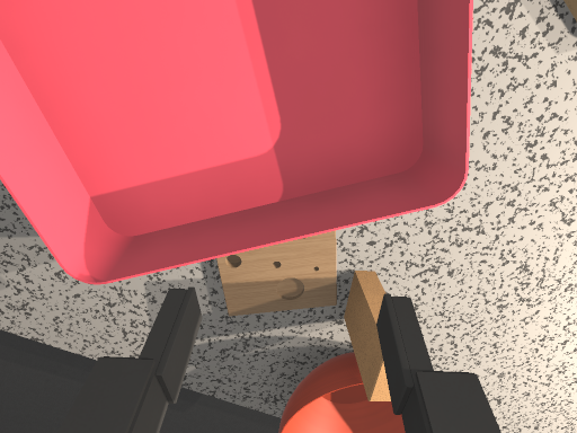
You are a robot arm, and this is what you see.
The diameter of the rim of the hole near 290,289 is 0.02 m.
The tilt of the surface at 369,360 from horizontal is 90°.
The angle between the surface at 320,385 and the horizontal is 78°.
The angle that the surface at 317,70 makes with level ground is 0°.
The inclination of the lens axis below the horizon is 62°.
